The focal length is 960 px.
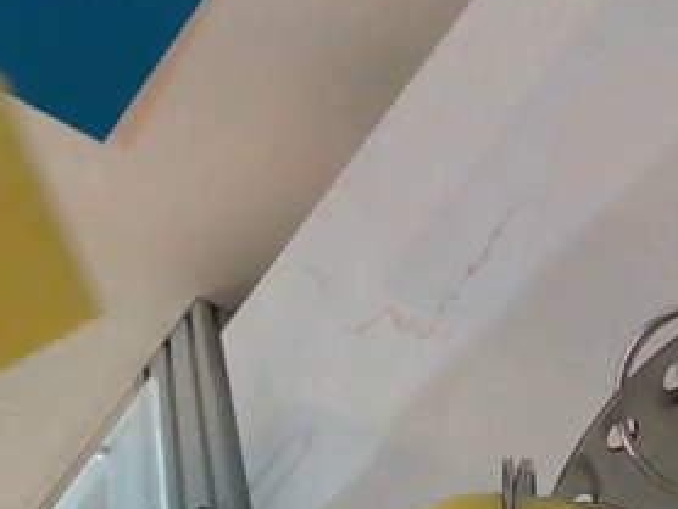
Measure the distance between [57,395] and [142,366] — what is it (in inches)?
2.60

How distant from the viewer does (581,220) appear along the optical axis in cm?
43.2

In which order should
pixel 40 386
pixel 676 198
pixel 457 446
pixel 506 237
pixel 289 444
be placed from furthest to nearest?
1. pixel 40 386
2. pixel 289 444
3. pixel 506 237
4. pixel 457 446
5. pixel 676 198

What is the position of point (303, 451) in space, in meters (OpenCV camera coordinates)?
(-0.018, 0.109, 0.549)

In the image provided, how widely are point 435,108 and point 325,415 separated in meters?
0.201

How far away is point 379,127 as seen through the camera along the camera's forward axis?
0.658 m

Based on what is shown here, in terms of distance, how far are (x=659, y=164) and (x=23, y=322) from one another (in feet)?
1.123

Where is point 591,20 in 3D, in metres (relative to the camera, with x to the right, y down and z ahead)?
(0.135, -0.126, 0.498)

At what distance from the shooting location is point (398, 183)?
597mm

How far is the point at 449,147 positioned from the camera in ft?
1.851

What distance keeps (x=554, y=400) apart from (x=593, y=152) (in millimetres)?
125

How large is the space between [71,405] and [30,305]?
721mm

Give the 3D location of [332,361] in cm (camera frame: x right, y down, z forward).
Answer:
(-0.2, 6.1, 56.5)

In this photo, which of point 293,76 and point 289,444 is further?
point 293,76

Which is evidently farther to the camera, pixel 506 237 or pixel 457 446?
pixel 506 237

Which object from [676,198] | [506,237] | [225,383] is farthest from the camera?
[225,383]

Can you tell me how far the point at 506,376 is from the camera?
1.408 feet

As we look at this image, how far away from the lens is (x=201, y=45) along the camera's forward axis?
0.673m

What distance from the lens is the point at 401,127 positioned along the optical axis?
0.629m

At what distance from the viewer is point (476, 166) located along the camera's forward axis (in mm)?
530

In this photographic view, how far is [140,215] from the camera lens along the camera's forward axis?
0.728 metres

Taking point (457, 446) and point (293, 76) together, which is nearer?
point (457, 446)
